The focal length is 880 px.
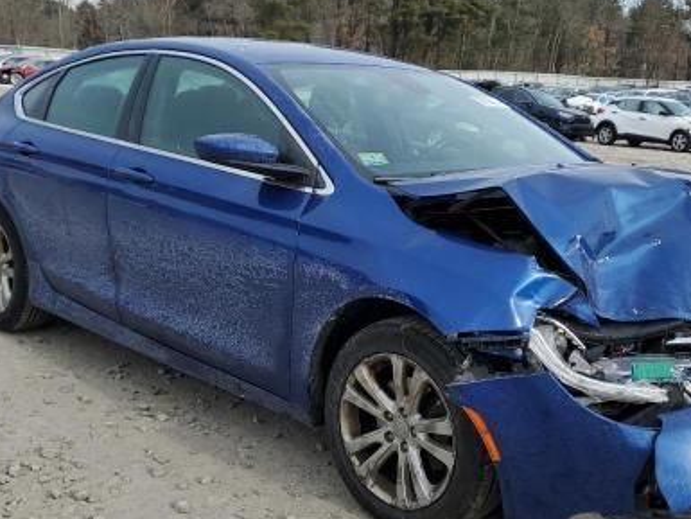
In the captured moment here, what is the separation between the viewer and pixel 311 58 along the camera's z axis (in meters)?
3.93

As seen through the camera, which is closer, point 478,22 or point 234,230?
point 234,230

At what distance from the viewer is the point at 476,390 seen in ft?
8.37

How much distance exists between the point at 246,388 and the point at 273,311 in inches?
15.0

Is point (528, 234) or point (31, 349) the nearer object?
point (528, 234)

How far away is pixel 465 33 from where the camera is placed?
75.0 metres

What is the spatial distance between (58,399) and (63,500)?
984mm

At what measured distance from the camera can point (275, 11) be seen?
215 ft

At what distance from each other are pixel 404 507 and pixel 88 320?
209cm

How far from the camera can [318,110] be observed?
135 inches

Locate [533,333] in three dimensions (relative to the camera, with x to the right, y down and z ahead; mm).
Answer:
(545, 213, 2502)

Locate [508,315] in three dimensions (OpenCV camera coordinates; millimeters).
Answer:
(474, 161, 2516)

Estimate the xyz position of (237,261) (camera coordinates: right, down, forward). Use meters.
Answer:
(-0.41, 0.01, 3.39)

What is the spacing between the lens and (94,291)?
4.20 metres

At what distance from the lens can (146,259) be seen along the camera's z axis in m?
3.84

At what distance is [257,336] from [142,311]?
2.62 feet

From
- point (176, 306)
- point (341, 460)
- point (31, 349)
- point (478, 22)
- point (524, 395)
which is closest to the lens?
point (524, 395)

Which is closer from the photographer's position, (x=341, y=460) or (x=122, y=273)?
(x=341, y=460)

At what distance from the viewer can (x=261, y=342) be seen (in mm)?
3314

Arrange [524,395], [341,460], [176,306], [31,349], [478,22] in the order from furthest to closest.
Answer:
[478,22], [31,349], [176,306], [341,460], [524,395]

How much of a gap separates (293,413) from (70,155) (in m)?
1.87

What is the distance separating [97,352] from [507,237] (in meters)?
2.71

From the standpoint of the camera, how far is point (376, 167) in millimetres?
3251
